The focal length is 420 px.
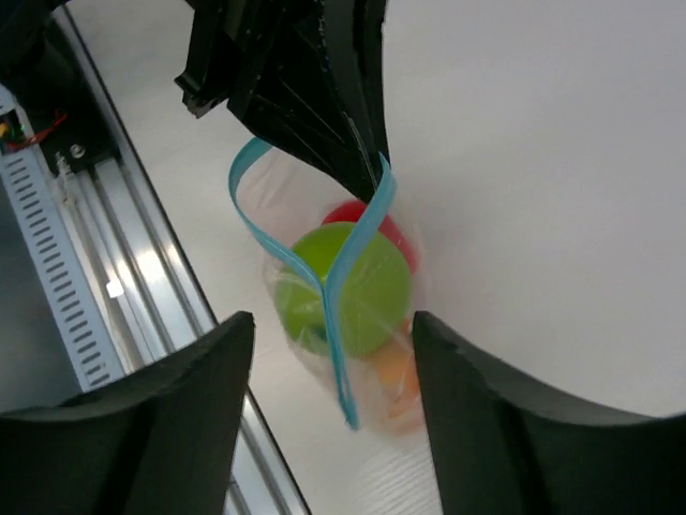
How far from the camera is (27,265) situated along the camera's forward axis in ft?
1.330

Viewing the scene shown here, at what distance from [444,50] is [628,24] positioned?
0.217m

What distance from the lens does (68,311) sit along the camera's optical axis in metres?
0.392

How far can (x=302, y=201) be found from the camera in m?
0.421

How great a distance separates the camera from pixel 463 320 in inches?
15.24

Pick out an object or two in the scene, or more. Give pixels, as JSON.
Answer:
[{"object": "green fruit", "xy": [359, 290]}, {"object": "light blue strip", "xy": [334, 322]}]

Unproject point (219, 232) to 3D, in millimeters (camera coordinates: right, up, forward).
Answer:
(-122, 28, 413)

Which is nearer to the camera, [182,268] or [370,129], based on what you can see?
[370,129]

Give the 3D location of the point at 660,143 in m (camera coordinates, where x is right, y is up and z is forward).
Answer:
(0.333, 0.123, 0.434)

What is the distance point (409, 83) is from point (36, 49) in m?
0.365

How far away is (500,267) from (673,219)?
7.27 inches

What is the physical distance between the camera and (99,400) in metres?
0.073

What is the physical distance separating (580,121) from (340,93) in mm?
383

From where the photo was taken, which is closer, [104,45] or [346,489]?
[346,489]

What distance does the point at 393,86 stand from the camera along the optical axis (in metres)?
0.456

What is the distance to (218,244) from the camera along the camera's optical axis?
40.9 centimetres

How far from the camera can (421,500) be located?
0.347 m

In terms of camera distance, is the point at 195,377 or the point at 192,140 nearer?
the point at 195,377
